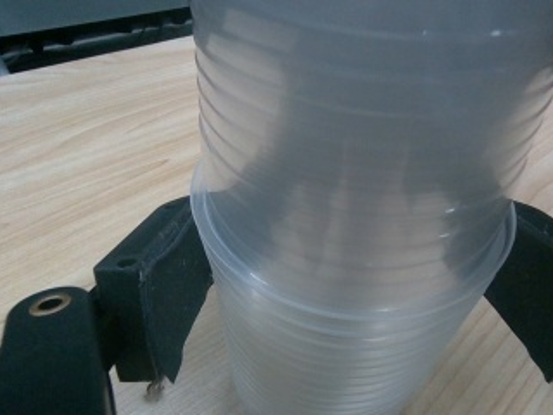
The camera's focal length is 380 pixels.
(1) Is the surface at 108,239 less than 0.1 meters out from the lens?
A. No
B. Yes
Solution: A
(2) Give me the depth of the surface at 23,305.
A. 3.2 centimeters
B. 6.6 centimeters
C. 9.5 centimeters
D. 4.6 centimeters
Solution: B
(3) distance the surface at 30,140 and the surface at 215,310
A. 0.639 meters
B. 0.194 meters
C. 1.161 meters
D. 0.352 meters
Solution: B
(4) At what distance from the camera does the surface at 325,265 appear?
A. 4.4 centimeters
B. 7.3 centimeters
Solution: B
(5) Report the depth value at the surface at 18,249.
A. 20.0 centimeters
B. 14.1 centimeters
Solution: A
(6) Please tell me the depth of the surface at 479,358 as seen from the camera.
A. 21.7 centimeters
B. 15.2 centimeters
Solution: B
